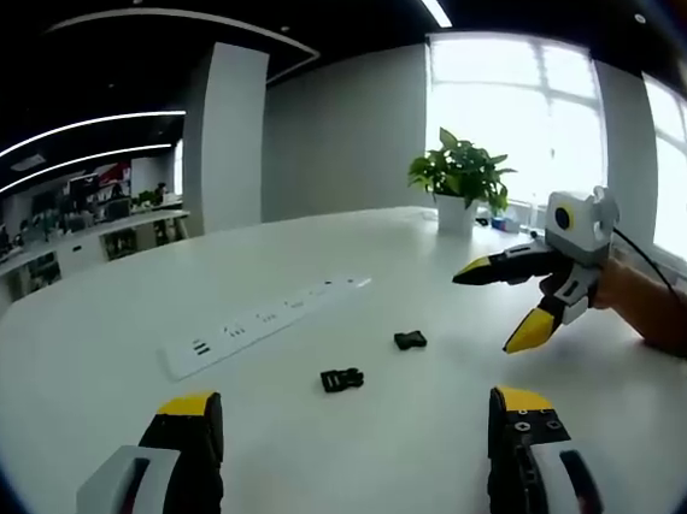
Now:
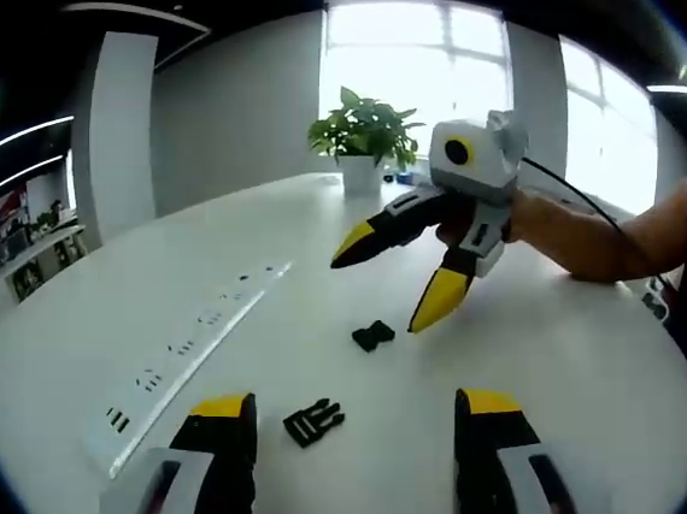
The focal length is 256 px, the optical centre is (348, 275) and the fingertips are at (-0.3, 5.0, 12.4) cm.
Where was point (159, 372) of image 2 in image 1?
[244, 327]
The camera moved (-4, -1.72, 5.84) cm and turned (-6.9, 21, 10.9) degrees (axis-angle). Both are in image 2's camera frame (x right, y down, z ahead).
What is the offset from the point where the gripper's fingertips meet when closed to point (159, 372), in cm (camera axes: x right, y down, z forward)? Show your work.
In image 1: (244, 327)
Lens distortion: too large to triangulate
Depth ≈ 14.4 cm
Right of the camera ≈ -14.3 cm
Down from the camera ≈ 7.4 cm
Offset = (right, down, depth) − fingertips = (-14.3, 7.4, 14.4) − (-0.3, 5.0, 12.4) = (-14.0, 2.4, 2.0) cm
Between the fingers? no
